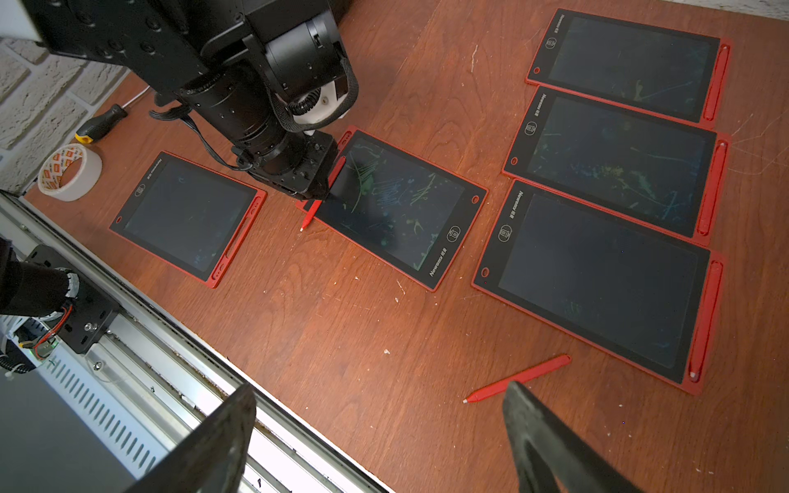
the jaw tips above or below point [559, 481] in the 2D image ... Above
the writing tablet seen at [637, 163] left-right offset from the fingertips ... Right: 0.306 meters
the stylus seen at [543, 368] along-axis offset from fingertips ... 0.139 meters
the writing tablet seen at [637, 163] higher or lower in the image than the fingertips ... Higher
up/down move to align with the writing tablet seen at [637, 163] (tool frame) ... Up: 0.020 meters
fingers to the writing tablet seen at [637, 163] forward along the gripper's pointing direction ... 0.282 meters
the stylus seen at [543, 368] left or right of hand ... Right
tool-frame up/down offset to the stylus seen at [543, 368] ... Down: 0.146 meters
